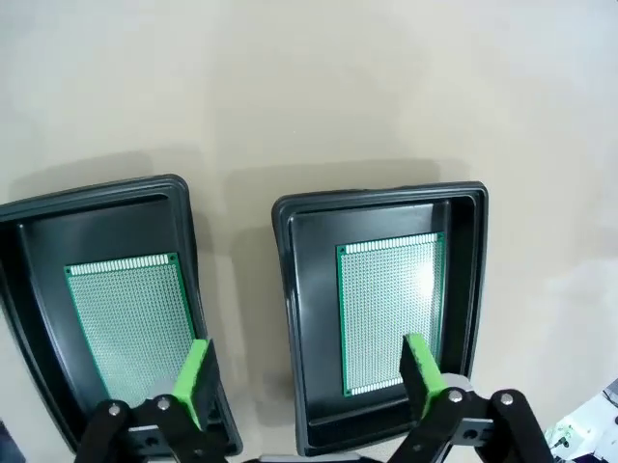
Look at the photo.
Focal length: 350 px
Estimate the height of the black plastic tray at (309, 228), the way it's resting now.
About 2.9 cm
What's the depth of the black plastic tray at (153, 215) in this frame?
About 18.9 cm
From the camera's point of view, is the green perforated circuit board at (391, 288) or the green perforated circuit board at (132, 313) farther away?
The green perforated circuit board at (391, 288)
